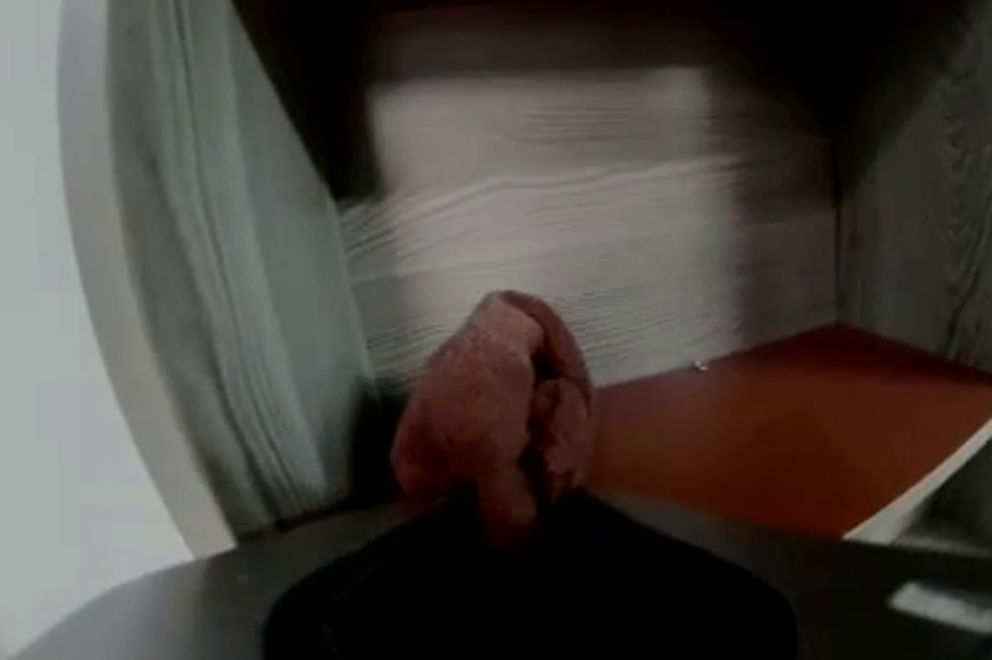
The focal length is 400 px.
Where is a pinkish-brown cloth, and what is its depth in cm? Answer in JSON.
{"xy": [497, 418], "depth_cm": 9.5}
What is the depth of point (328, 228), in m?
0.157
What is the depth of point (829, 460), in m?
0.119
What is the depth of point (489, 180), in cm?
18.2
